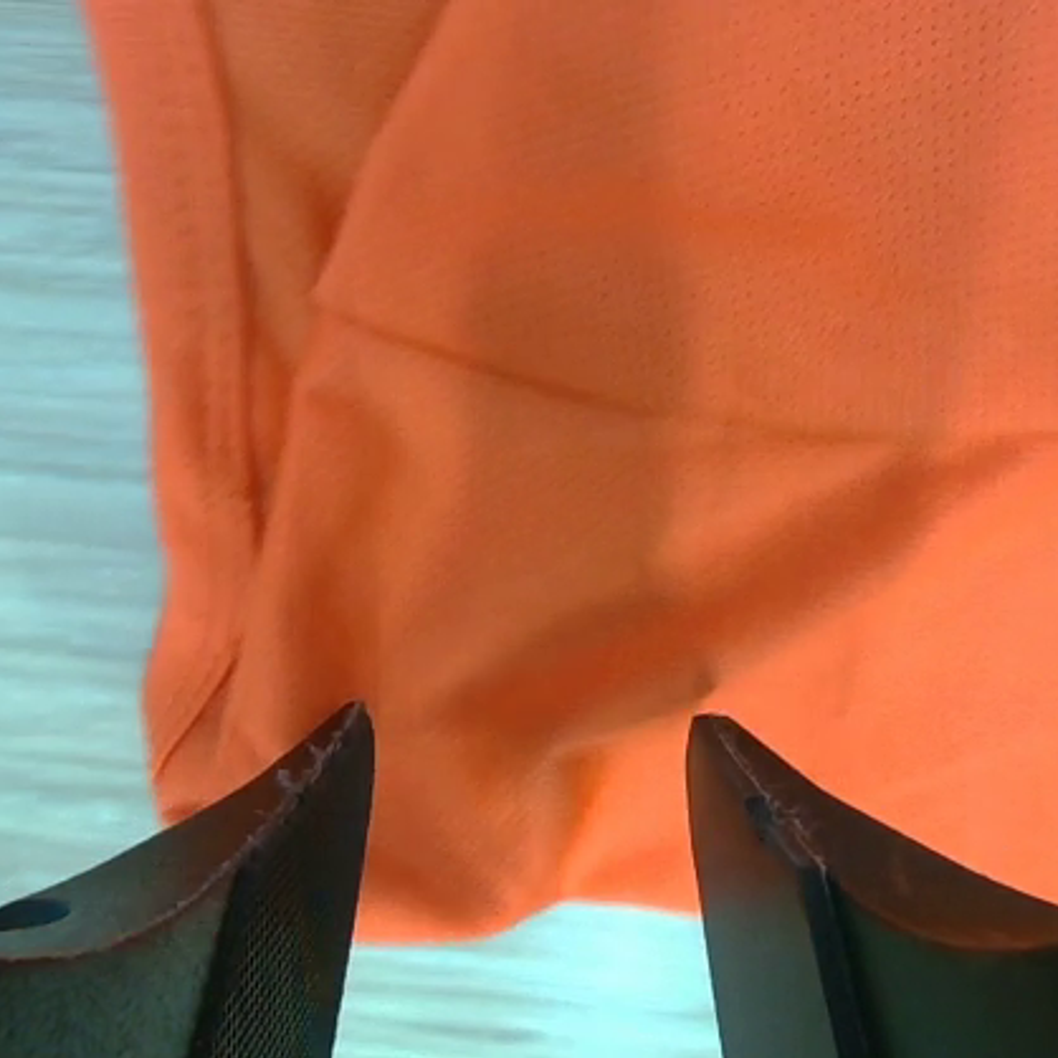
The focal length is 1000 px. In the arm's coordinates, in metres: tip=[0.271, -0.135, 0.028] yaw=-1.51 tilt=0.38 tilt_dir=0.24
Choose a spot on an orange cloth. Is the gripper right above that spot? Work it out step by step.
Orange cloth: pixel (856, 378)
Spot straight below the gripper: (544, 679)
Error right in the picture ≈ 0.043 m
Error up in the picture ≈ 0.050 m
Picture right, in the arm's axes = (cos(yaw), sin(yaw)) = (cos(-1.51), sin(-1.51)) = (0.061, -0.998)
Picture up, in the arm's axes = (-sin(yaw), cos(yaw)) = (0.998, 0.061)
Move = error right × picture right + error up × picture up = 0.043 × (0.061, -0.998) + 0.050 × (0.998, 0.061) = (0.053, -0.040) m
Target = tip + move = (0.271, -0.135) + (0.053, -0.040) = (0.324, -0.175) m
Distance to move = √(0.053² + (-0.040)²) = 0.066 m
Lined up (within 0.02 m)? 0.066 ≥ 0.02, so no
